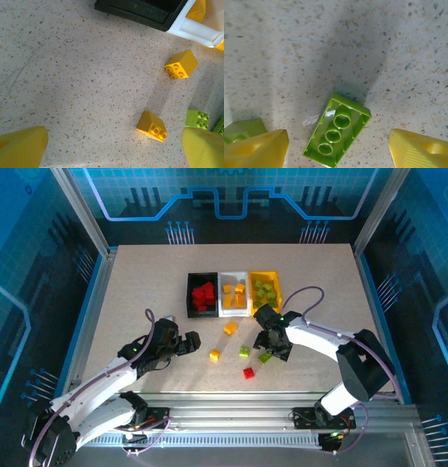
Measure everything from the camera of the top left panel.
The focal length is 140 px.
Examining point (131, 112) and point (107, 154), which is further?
point (131, 112)

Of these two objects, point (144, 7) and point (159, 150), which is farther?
point (159, 150)

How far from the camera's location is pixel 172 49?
0.255m

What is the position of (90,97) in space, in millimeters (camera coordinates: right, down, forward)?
(-29, 18, 184)

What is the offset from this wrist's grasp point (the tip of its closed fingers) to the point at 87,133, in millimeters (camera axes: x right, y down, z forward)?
(-34, 31, 85)

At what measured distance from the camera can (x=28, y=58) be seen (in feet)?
0.521

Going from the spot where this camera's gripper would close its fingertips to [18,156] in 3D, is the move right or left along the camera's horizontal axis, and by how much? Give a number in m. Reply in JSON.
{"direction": "left", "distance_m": 0.048}

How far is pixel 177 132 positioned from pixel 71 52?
0.726 feet

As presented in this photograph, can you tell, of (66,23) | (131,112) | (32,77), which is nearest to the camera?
(32,77)

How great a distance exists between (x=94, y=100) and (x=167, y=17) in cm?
16.0

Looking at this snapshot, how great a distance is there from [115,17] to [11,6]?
136 millimetres

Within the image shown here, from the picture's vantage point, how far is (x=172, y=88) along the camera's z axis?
0.807ft

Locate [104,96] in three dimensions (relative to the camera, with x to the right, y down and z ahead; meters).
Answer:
(-0.010, 0.018, 0.193)

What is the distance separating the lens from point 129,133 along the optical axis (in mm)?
203

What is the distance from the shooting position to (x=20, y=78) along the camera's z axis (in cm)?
15.4

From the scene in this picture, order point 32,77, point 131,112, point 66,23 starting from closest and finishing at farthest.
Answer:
1. point 32,77
2. point 66,23
3. point 131,112

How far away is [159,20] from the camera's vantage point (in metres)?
0.201

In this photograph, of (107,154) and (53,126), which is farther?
(107,154)

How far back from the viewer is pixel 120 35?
21.2 centimetres

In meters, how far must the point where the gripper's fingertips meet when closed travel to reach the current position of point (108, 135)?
0.104

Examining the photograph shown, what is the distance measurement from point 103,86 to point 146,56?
9.3 centimetres

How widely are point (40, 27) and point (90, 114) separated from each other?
12.8 centimetres

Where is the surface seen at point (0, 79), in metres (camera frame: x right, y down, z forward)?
(-0.121, -0.005, 0.146)

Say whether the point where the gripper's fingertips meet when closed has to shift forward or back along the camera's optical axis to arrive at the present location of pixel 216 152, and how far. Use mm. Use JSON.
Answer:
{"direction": "back", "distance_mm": 30}

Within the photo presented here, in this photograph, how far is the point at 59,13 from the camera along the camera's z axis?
0.584 feet

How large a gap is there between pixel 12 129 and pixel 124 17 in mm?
193

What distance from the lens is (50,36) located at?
171mm
